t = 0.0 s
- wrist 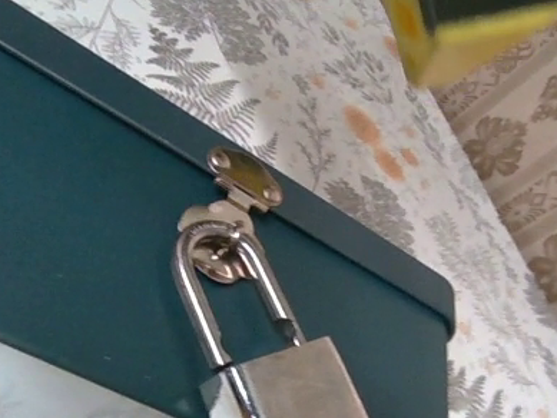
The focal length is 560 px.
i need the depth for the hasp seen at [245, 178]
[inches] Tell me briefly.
Maybe 5.8 inches.
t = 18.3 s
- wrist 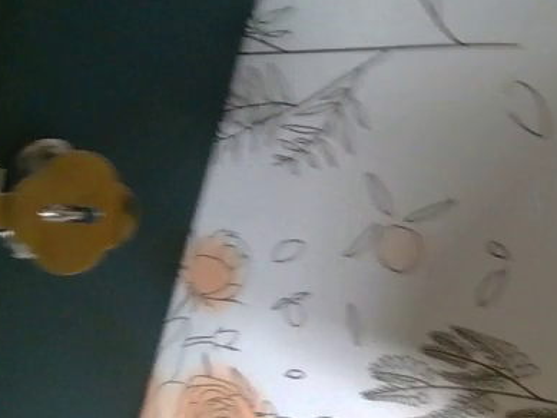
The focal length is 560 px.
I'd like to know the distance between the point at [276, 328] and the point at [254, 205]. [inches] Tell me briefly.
My estimate is 1.1 inches.
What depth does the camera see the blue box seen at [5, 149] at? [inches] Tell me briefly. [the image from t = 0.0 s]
4.6 inches from the camera.
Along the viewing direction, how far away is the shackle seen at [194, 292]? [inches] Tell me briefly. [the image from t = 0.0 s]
That's 4.5 inches.
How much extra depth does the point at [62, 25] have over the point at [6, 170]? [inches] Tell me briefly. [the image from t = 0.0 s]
8.6 inches, approximately.
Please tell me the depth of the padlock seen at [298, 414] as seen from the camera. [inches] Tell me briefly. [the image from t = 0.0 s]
Its depth is about 4.1 inches.
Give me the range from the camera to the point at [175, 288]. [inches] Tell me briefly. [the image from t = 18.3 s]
Roughly 5.6 inches.
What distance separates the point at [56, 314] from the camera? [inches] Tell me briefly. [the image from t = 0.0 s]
4.1 inches from the camera.
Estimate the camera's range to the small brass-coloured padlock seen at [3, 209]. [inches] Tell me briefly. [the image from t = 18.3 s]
It's 3.5 inches away.
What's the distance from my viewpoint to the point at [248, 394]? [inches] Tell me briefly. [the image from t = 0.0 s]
4.1 inches from the camera.
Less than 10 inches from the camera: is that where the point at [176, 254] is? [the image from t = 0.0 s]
yes
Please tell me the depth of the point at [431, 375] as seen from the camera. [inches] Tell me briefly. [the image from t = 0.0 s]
About 6.1 inches from the camera.
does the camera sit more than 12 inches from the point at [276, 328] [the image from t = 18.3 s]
no
